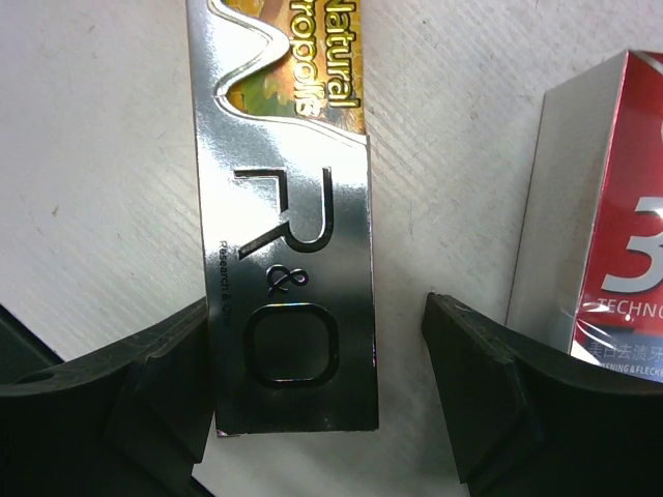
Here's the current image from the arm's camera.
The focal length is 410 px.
What's the depth to point 162,186 in inches? A rough figure will do. Digits only.
6
From where this photo was taken, how far away is point 176,170 in inches? A rough figure will do. Digits only.
6
From the camera, how far is point 18,59 in inches? A rough figure will do. Digits only.
6
